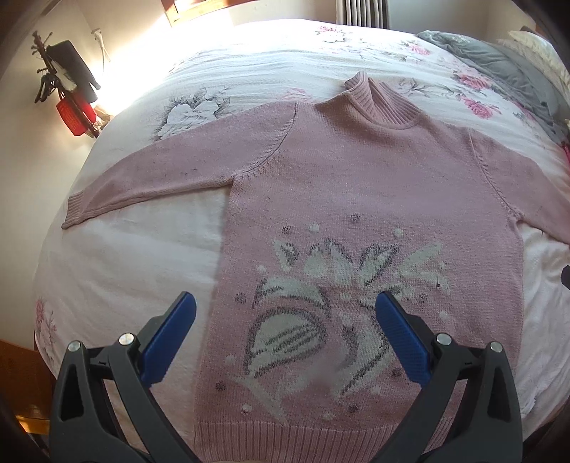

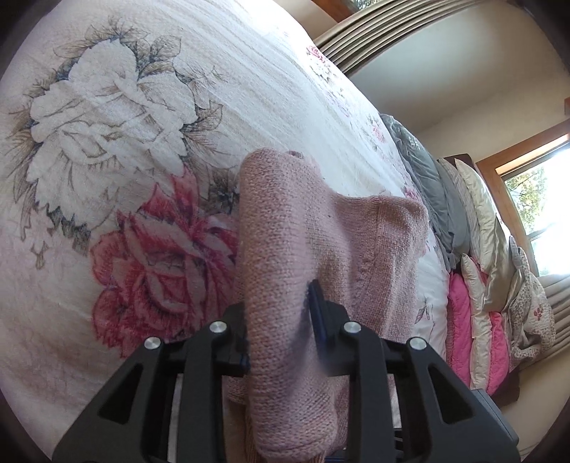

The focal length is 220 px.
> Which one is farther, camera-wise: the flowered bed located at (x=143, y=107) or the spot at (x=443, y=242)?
The spot at (x=443, y=242)
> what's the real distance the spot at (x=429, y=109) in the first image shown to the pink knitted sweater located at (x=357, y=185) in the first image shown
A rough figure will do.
26 centimeters
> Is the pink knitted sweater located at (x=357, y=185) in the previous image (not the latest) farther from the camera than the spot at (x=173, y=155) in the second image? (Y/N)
Y
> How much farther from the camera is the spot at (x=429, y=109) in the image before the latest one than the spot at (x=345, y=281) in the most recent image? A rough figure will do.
16 centimeters
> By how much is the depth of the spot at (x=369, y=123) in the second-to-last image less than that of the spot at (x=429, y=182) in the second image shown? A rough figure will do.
57 centimeters
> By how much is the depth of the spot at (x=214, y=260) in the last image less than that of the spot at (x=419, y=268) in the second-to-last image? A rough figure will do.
8 centimeters
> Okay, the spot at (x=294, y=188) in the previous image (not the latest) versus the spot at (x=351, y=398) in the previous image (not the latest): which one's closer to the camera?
The spot at (x=351, y=398) in the previous image (not the latest)
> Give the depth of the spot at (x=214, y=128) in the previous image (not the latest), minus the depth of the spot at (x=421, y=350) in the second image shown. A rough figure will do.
27 centimeters
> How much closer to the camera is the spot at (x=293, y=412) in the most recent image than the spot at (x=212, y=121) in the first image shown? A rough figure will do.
26 centimeters
